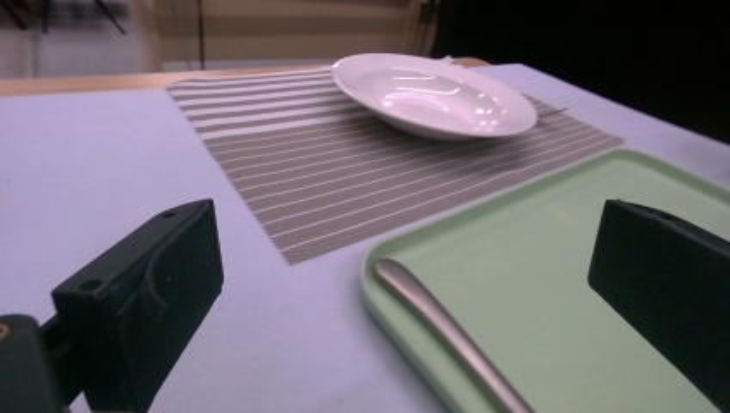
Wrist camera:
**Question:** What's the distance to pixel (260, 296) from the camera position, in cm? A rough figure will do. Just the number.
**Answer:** 19

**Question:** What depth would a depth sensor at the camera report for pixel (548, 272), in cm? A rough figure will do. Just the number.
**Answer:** 23

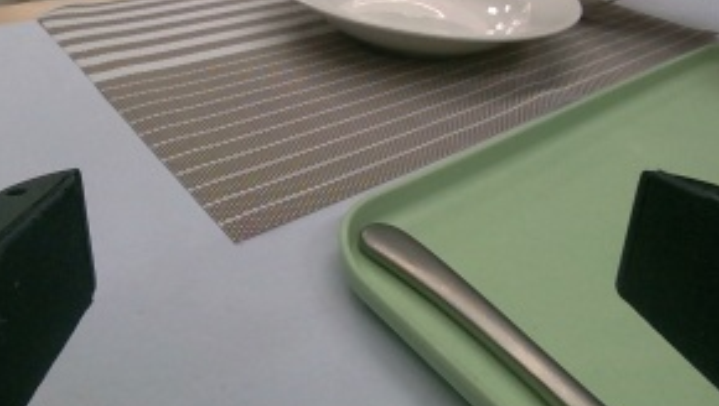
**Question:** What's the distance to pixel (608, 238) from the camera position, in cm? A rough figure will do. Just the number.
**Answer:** 23

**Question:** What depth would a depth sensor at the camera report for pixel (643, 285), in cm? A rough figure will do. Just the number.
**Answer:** 10

